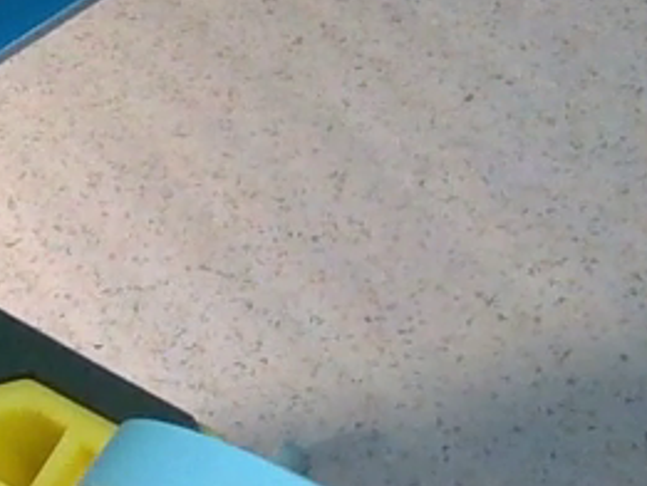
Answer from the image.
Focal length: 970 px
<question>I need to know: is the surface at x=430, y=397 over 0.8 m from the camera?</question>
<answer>nope</answer>
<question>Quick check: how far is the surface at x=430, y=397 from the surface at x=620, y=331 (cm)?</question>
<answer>approx 8.3 cm</answer>
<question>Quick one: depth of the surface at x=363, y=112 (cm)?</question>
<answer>I'd say 51.7 cm.</answer>
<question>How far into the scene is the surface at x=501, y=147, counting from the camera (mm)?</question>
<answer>I'd estimate 491 mm.</answer>
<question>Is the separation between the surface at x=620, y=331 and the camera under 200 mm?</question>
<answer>nope</answer>
